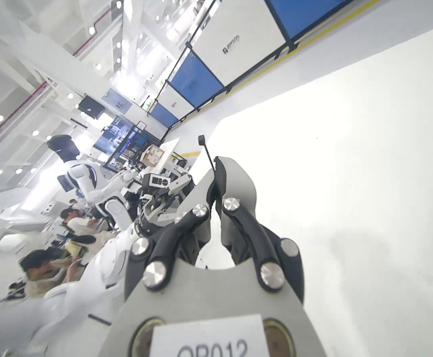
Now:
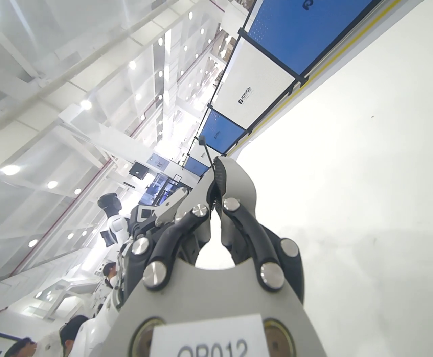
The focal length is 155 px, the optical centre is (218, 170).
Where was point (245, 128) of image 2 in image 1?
[224, 85]
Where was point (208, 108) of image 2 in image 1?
[187, 47]
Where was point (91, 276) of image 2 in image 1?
[36, 216]
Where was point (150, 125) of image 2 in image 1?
[103, 45]
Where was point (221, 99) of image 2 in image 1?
[203, 40]
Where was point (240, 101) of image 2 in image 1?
[224, 50]
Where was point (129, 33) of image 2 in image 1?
out of view
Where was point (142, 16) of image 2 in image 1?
out of view
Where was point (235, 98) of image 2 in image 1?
[220, 44]
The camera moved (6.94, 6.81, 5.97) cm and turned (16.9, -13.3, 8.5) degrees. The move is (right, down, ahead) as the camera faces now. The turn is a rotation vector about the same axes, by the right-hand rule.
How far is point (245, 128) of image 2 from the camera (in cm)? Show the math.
Match in image 1: (224, 85)
Lens distortion: small
With the camera's turn undone = (224, 85) rotated by (-16.9, 13.3, -8.5) degrees = (250, 134)
Parallax in y = 134 - 128 = 6 px, too small to triangulate
Estimated depth ≈ 320.6 cm
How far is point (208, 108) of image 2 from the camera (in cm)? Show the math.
Match in image 1: (187, 47)
Lens distortion: small
With the camera's turn undone = (187, 47) rotated by (-16.9, 13.3, -8.5) degrees = (214, 113)
Parallax in x = 214 - 208 = 6 px, too small to triangulate
Estimated depth ≈ 316.8 cm
